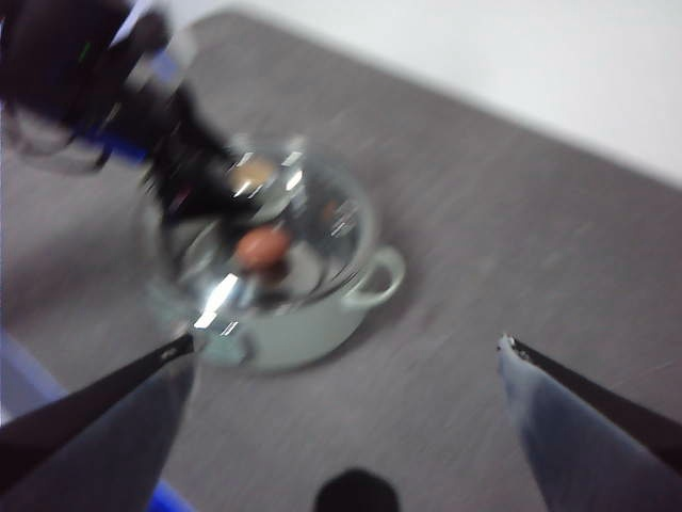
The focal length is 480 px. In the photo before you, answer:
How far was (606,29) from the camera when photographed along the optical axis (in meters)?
0.67

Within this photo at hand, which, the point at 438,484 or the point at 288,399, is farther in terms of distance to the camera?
the point at 288,399

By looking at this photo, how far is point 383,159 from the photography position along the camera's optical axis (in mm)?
752

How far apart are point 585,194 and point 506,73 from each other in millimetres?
245

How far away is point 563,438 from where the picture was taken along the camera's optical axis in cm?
10.0

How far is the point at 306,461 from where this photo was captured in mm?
471

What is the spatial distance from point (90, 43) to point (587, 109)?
709mm

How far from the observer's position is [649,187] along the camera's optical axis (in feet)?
2.43

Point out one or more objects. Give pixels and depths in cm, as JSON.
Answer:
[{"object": "egg", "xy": [261, 249], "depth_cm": 52.4}, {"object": "pot", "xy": [289, 332], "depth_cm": 44.3}]

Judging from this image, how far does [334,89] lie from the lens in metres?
0.87

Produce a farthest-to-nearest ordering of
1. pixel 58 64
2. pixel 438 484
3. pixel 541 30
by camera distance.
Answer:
pixel 541 30 → pixel 438 484 → pixel 58 64

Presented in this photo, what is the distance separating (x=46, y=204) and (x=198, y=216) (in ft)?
1.12

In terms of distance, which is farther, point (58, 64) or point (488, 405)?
point (488, 405)

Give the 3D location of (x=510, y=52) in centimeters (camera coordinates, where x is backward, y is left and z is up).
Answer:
(-77.7, -26.0, 32.4)

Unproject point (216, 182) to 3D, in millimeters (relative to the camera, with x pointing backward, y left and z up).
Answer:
(-430, 119, 64)

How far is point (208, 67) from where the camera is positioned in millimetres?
887

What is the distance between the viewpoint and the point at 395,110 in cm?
83.7

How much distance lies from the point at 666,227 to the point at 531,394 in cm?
71.3
